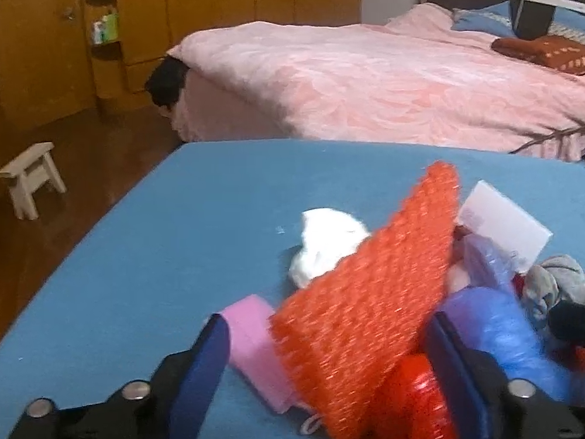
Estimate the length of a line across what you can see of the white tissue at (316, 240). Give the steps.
Real size ≈ 5.2 cm
Endpoints: (292, 259), (351, 215)
Size in the image = √((351 - 292)² + (259 - 215)²) = 74 px
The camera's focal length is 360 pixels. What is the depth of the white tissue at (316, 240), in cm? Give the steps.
Depth = focal length × real size / size in the image = 360 × 5.2 / 74 = 25.3 cm
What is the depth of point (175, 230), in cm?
30.9
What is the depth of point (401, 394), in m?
0.125
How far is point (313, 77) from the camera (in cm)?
61.6
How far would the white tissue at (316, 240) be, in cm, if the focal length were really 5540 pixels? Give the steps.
Depth = focal length × real size / size in the image = 5540 × 5.2 / 74 = 389.3 cm
